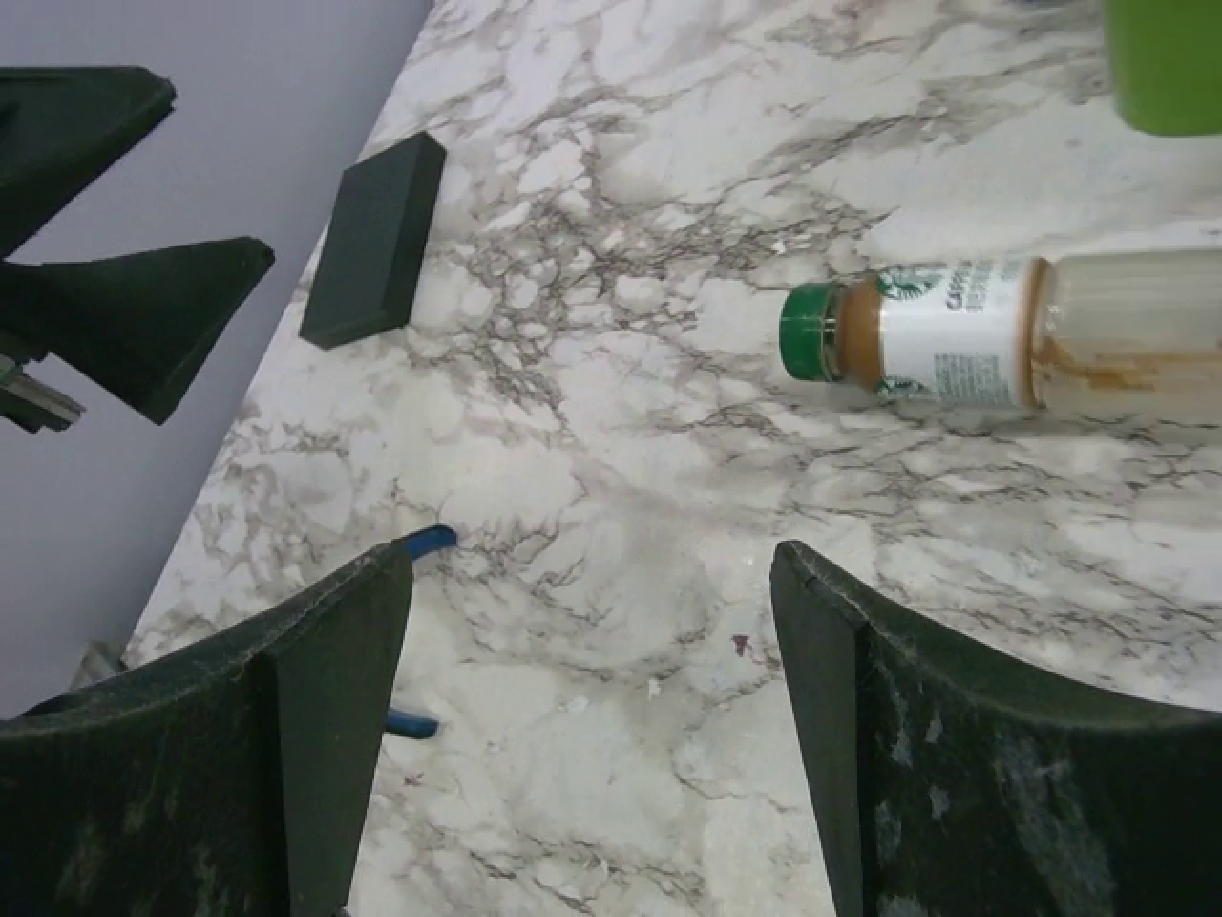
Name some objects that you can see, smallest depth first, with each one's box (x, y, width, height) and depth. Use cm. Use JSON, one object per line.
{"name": "bottle with green cap", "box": [779, 250, 443, 170], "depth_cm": 23.5}
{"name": "blue plastic object", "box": [384, 525, 74, 214], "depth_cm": 43.5}
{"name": "black rectangular box", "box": [300, 134, 145, 216], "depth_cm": 54.6}

